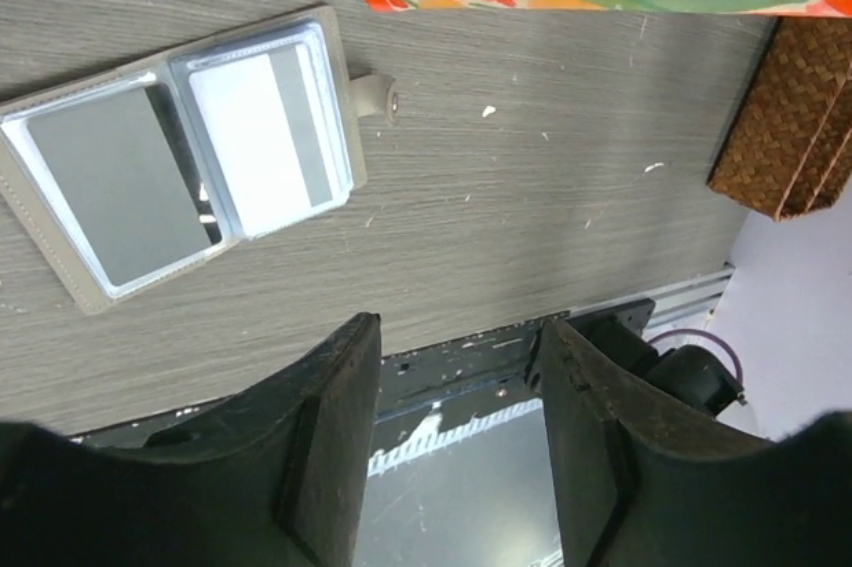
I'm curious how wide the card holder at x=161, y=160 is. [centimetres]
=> about 10.0 cm
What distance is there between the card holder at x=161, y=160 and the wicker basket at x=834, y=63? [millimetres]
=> about 556 mm
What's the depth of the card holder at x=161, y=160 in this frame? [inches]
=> about 10.3 in
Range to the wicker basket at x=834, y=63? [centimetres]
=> about 53.3 cm
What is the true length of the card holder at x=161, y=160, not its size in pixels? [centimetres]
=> about 15.6 cm
